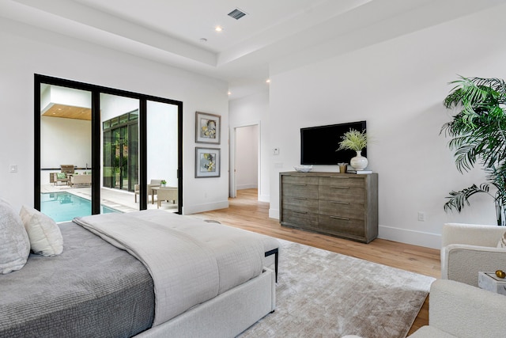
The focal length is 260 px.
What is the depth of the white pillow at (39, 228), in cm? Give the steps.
Endpoints: (33, 208), (50, 256)
Real size ≈ 30.1 cm
Size in the image = √((50 − 33)² + (256 − 208)²) = 51 px
Depth = focal length × real size ÷ size in the image = 260 × 30.1 ÷ 51 = 153.5 cm
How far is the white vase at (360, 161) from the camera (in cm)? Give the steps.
Endpoints: (359, 150), (359, 170)
Real size ≈ 29.8 cm
Size in the image = 170 − 150 = 20 px
Depth = focal length × real size ÷ size in the image = 260 × 29.8 ÷ 20 = 387.4 cm
